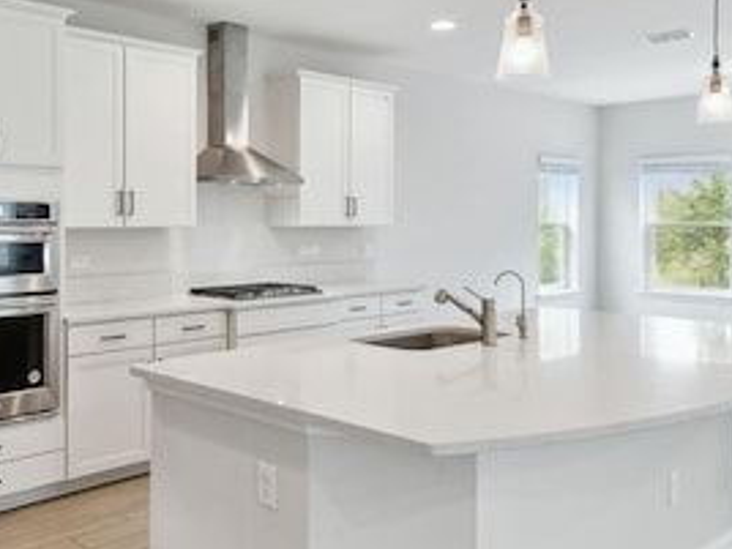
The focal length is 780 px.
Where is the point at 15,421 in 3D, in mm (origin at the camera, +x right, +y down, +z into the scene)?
(-1657, 694, 3505)

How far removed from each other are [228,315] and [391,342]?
4.52 ft

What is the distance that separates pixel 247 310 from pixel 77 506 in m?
1.42

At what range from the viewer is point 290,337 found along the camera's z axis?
15.8 feet

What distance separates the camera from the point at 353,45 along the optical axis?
573 centimetres

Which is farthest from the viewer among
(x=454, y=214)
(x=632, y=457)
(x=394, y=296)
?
(x=454, y=214)

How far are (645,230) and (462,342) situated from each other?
6209 millimetres

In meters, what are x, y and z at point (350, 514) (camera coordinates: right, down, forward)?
(-0.06, 0.63, 2.15)

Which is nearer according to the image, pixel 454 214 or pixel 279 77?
pixel 279 77

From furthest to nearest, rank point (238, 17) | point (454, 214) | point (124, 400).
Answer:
point (454, 214) > point (238, 17) > point (124, 400)

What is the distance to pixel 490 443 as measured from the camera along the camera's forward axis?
6.03 feet

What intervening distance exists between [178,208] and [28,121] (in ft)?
3.84

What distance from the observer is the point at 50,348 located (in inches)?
142

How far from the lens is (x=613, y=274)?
9.24 meters

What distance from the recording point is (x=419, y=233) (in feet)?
22.5

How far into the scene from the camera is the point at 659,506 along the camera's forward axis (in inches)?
120

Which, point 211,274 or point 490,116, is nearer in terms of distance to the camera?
point 211,274

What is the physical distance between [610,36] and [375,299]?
243 centimetres

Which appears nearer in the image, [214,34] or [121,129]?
[121,129]

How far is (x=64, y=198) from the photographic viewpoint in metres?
3.86

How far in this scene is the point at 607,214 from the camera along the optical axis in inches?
365

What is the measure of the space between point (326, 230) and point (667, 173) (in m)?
4.58

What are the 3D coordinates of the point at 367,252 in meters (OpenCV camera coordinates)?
(-0.03, -0.19, 6.33)
